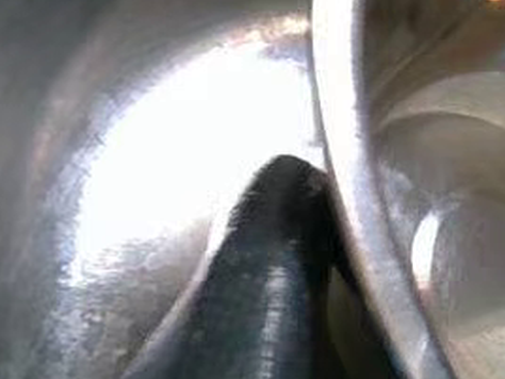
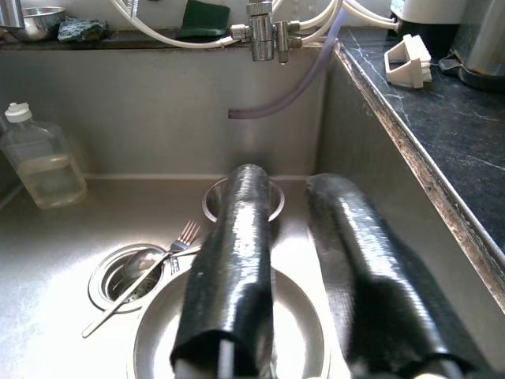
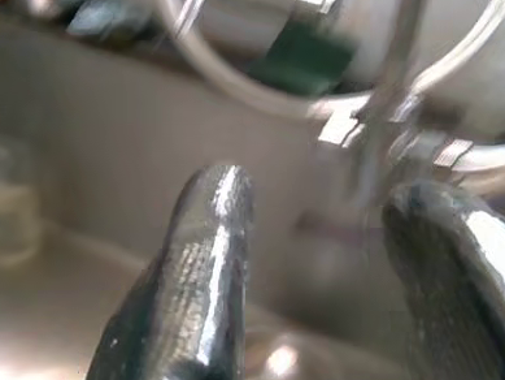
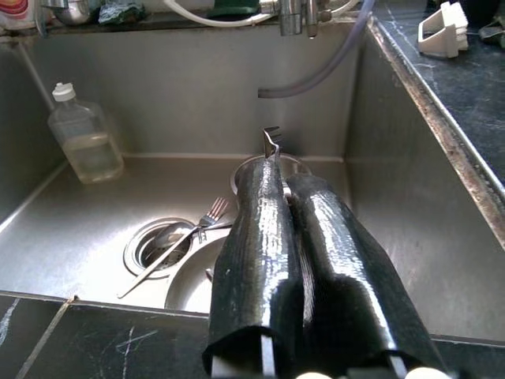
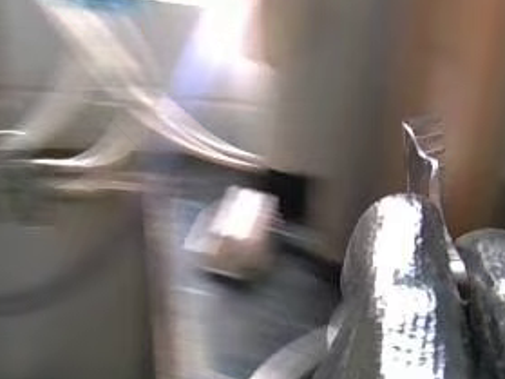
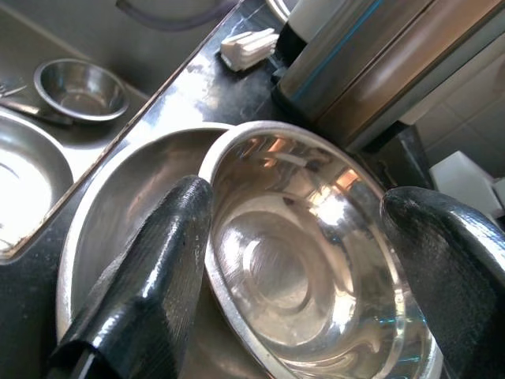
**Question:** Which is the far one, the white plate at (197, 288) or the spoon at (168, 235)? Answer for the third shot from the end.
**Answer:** the spoon

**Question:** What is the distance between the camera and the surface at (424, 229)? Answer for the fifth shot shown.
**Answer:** 86 mm

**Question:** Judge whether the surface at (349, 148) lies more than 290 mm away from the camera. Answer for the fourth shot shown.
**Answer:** yep

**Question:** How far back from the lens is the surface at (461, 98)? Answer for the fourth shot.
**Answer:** 189 mm

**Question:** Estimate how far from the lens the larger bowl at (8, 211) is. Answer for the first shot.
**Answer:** 101 mm

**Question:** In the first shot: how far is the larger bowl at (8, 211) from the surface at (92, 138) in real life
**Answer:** 20 mm

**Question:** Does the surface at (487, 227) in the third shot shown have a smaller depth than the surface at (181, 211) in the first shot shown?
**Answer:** yep

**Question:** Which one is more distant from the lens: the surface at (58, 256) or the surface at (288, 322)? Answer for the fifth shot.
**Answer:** the surface at (58, 256)

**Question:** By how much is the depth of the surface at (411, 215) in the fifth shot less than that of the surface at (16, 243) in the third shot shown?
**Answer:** 401 mm

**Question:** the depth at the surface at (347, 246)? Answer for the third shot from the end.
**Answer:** 62 mm

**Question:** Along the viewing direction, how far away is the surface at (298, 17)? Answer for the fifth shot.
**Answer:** 452 mm

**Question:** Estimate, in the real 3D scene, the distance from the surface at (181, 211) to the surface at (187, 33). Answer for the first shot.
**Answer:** 32 mm

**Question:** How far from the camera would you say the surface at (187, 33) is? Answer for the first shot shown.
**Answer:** 130 mm

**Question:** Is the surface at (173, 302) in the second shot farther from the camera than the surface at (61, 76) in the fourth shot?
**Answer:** nope

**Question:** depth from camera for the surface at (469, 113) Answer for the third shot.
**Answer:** 366 mm

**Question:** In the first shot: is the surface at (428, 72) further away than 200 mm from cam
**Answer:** nope

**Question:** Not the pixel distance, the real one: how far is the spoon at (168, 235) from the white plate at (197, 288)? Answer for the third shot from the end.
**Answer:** 106 mm

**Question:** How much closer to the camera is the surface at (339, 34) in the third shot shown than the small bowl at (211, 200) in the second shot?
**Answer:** 83 mm

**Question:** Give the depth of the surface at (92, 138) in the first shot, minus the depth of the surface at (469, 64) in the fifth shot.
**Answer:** -251 mm

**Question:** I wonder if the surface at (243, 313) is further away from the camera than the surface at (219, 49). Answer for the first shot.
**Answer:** nope

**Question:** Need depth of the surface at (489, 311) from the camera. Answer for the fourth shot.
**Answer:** 111 mm

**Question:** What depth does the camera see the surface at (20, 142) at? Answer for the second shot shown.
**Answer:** 442 mm

